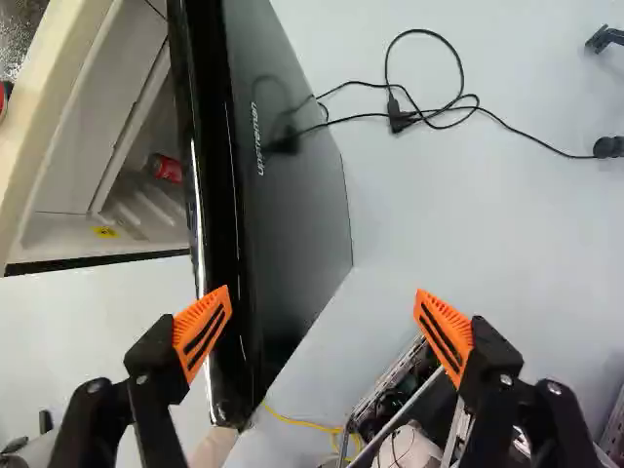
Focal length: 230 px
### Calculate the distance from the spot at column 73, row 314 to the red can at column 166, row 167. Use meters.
1.456

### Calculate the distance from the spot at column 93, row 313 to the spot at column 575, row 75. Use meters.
2.432

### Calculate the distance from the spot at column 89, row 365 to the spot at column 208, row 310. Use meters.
1.856

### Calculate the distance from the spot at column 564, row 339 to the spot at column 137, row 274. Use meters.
1.867

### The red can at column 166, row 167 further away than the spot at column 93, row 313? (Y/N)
N

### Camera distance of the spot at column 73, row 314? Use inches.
52.2

